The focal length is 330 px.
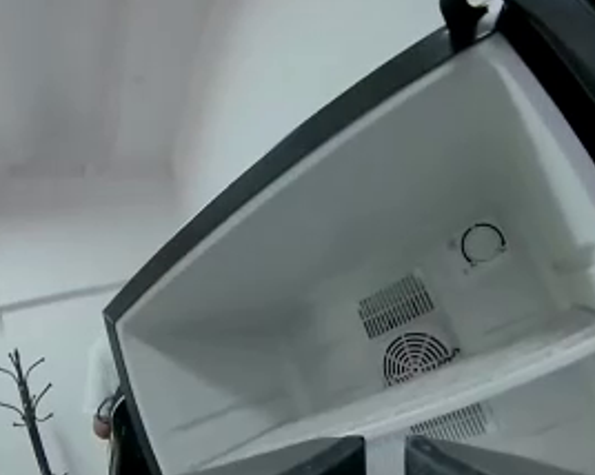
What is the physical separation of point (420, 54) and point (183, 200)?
105.27 inches

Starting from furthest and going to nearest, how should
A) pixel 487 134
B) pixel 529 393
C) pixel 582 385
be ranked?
pixel 529 393
pixel 582 385
pixel 487 134

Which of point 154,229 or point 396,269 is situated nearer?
point 396,269

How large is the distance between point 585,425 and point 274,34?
1.496 meters

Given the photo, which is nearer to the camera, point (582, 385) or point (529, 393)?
point (582, 385)

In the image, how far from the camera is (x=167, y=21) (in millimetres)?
1867

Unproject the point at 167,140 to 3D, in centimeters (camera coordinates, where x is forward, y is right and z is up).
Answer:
(275.1, -106.9, 78.7)

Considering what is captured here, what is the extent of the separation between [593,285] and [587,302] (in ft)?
0.174

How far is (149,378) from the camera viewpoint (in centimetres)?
30.2

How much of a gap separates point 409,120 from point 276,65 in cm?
126.9

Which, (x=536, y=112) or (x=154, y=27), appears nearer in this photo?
(x=536, y=112)

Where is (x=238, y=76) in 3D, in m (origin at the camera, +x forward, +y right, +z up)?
(1.568, -0.296, 0.758)

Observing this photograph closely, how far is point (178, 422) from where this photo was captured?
294 mm

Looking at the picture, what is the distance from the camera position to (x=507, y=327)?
0.281 meters

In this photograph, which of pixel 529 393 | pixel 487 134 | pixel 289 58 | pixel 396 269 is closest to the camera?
pixel 487 134

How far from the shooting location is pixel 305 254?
0.294 metres

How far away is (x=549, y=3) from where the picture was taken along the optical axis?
0.090 meters

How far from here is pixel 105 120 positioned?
2.379 m

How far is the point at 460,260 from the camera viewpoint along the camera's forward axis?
320 mm

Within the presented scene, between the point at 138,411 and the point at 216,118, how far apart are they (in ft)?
5.817

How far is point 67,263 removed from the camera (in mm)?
2276

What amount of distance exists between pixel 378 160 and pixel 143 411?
0.292m

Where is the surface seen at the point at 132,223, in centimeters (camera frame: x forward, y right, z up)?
(263.1, -130.1, 12.7)
